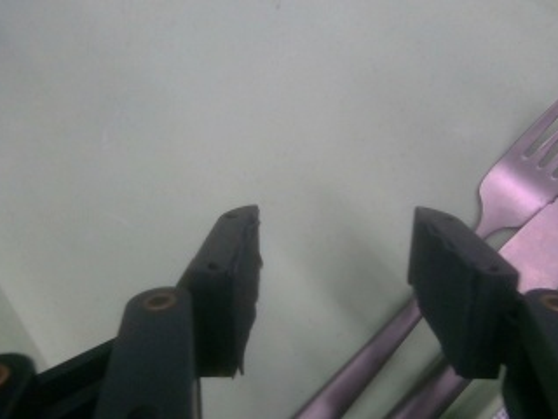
Give the pixel coordinates of a metal fork. Answer in JSON.
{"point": [544, 166]}
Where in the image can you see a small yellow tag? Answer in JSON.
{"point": null}
What is the distance between the camera and point [269, 290]? (Unit: cm) Answer in JSON.
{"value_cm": 14.2}
